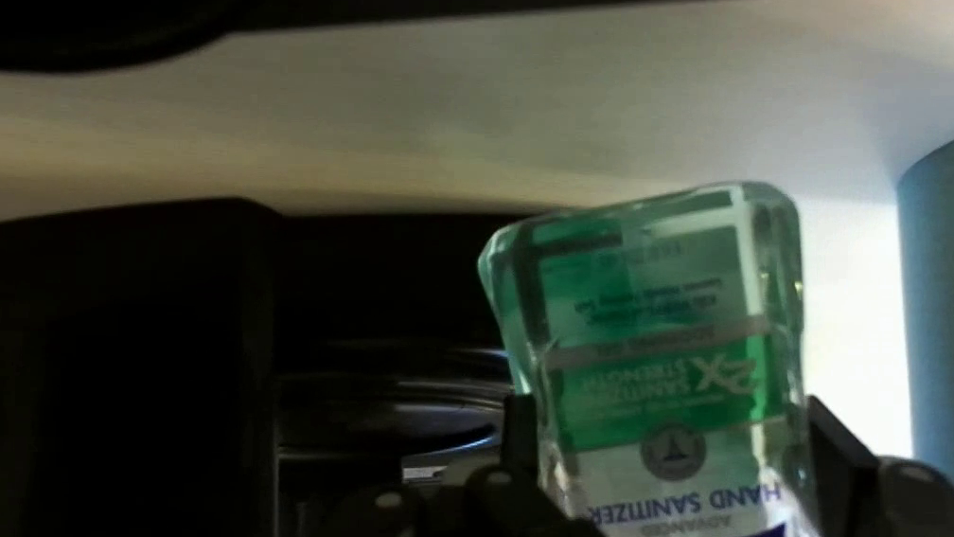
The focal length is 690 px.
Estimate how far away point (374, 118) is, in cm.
17.1
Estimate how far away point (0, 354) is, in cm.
20.5
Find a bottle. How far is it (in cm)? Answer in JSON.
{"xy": [645, 289], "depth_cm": 14.5}
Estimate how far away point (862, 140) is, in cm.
19.1
